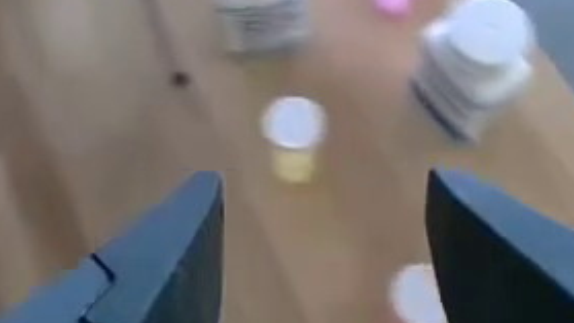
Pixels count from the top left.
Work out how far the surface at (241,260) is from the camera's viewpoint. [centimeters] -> 50.6 centimeters, roughly.
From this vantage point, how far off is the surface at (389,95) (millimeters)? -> About 388 millimeters from the camera.
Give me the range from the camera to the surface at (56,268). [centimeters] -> Maybe 50.4 centimeters.
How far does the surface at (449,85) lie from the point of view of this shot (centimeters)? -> Looks like 33.2 centimeters.
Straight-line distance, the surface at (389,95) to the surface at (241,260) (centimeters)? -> About 18.7 centimeters.
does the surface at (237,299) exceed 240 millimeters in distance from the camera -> yes
